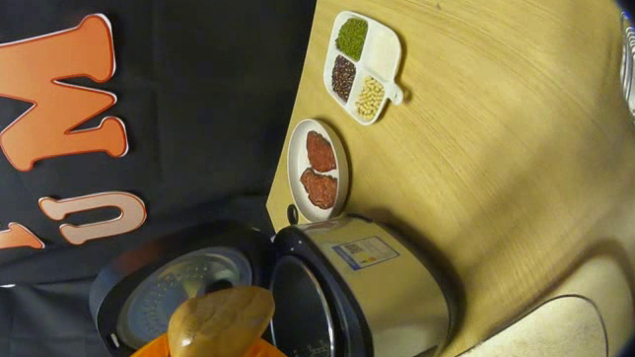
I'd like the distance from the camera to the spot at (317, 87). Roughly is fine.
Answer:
59 centimeters
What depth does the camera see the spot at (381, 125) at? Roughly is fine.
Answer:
45 centimeters
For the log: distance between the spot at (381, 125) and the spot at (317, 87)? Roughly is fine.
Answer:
20 centimeters
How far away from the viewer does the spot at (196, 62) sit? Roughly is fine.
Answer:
53 centimeters
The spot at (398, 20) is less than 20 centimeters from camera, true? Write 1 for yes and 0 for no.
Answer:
0
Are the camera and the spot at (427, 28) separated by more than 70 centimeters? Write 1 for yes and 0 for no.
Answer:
0
